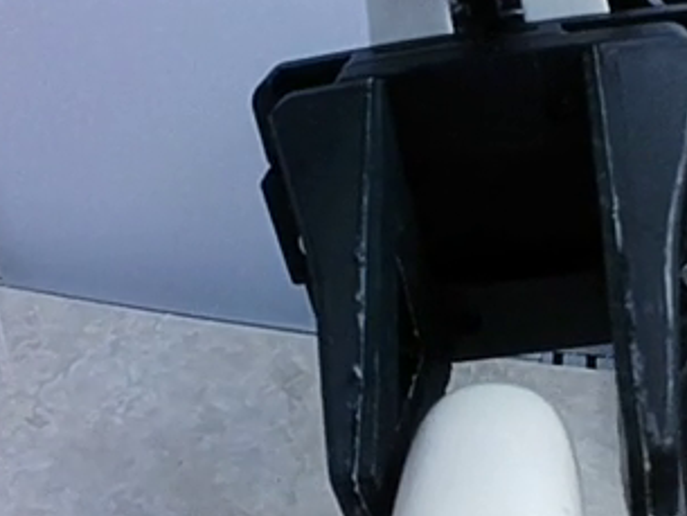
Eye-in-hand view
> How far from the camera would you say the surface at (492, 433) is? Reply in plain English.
Looks like 8.8 cm.
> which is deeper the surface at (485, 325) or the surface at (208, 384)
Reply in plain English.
I'd go with the surface at (208, 384).
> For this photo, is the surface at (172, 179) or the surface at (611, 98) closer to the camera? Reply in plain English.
The surface at (611, 98) is closer.
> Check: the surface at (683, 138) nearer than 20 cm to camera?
yes
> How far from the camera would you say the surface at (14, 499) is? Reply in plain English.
50.7 cm.
